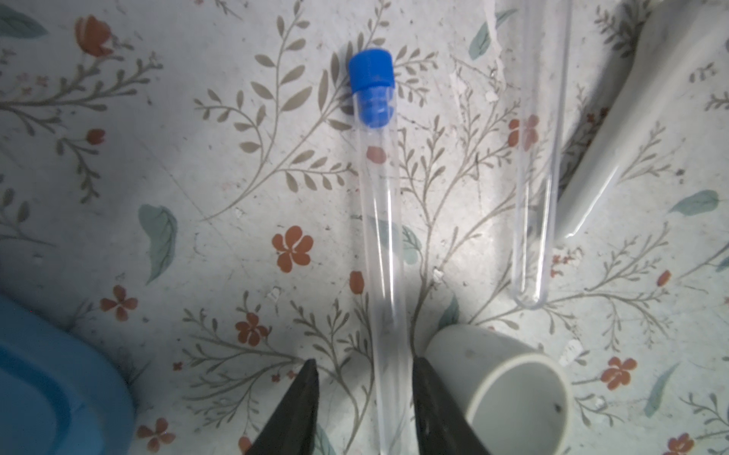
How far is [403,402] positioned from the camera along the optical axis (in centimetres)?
11.7

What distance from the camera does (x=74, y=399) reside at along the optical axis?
3.83 inches

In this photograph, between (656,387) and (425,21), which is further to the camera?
(656,387)

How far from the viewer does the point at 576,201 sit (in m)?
0.103

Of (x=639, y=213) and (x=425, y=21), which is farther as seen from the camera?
(x=639, y=213)

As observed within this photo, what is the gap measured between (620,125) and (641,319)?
9.2 cm

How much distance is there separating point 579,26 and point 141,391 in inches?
8.84

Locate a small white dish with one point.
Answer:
(513, 393)

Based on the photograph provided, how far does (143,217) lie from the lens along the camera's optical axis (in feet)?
0.312

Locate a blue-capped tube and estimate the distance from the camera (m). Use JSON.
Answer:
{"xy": [381, 236], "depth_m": 0.106}

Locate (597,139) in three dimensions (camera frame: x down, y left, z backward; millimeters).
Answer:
(-33, -93, -102)

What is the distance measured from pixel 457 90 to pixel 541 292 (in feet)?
0.287

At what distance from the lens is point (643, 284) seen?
12.3 centimetres

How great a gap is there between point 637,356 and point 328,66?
19.3cm

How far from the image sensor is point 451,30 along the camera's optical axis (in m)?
0.098

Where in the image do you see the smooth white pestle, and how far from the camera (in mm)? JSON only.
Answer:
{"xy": [631, 118], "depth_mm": 95}

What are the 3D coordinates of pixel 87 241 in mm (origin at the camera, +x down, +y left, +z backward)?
(5, 102, -94)

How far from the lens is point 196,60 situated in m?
0.090

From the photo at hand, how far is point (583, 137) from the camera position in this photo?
0.109 meters
